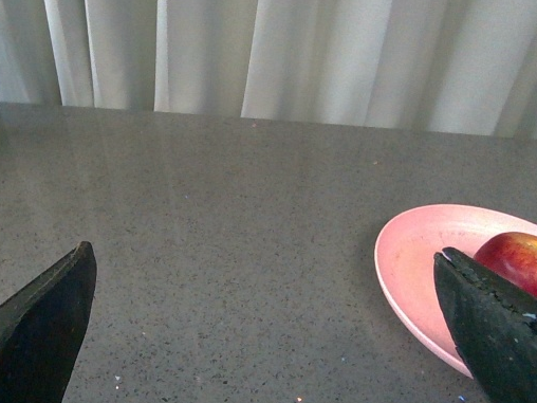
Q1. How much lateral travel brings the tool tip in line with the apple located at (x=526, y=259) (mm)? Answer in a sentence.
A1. The off-center distance of the apple located at (x=526, y=259) from the gripper centerline is 241 millimetres to the right.

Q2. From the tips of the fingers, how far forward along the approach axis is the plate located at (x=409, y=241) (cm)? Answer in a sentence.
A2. Projected onto the approach axis, the distance from the fingertips to the plate located at (x=409, y=241) comes to 27.6 centimetres.

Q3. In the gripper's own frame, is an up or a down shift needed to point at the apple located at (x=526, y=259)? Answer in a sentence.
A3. In the end effector's frame, the vertical direction toward the apple located at (x=526, y=259) is down.

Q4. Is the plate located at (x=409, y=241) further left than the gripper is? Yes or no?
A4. No

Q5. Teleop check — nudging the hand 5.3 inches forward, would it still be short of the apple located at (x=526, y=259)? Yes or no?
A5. Yes

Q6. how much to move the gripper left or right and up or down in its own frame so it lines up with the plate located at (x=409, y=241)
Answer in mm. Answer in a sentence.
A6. The in-plane displacement from the gripper axis to the plate located at (x=409, y=241) amounts to 193 millimetres to the right and 223 millimetres down.

